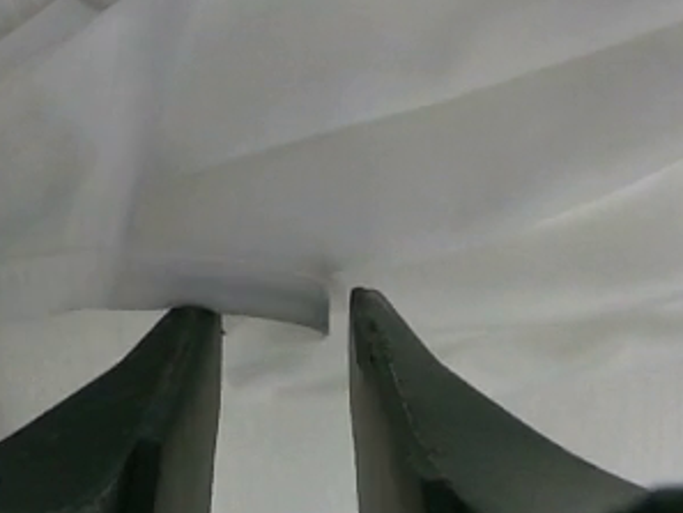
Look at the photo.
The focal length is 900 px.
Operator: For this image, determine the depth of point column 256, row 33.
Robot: About 0.150 m
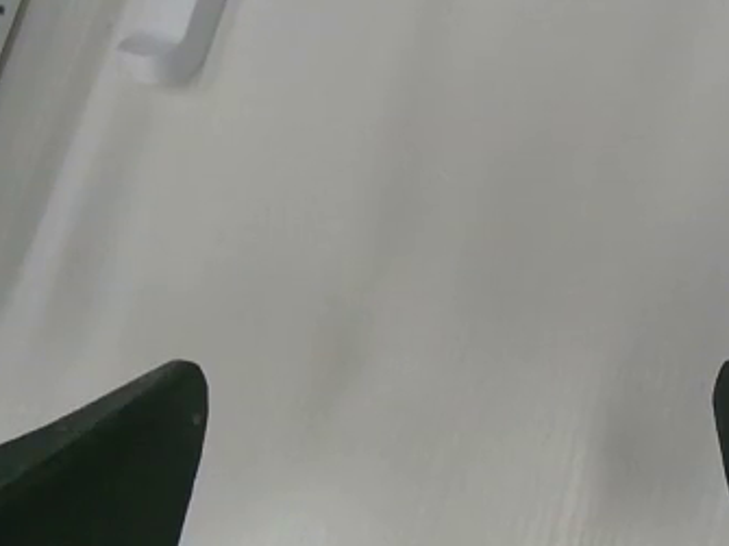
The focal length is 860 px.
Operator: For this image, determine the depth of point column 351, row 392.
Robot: About 0.364 m
